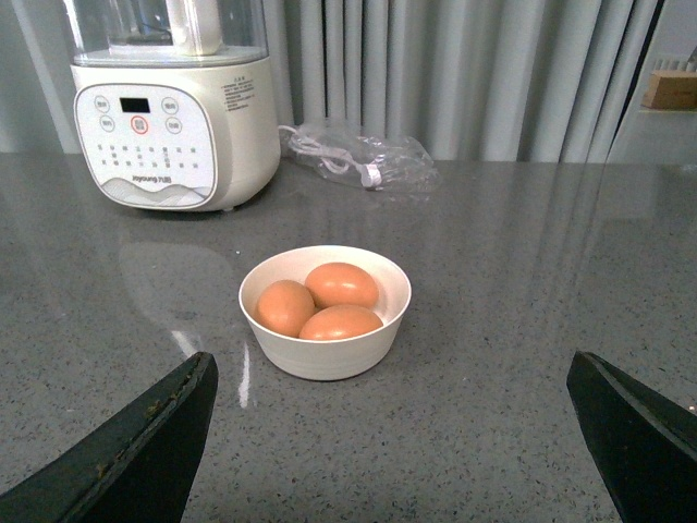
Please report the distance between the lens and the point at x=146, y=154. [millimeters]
455 mm
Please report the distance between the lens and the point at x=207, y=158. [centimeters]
45.4 cm
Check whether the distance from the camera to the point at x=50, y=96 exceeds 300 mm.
Yes
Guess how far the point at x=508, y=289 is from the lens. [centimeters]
38.7 cm
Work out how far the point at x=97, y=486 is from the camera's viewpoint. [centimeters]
6.3 cm
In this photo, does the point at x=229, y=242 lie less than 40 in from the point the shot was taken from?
Yes
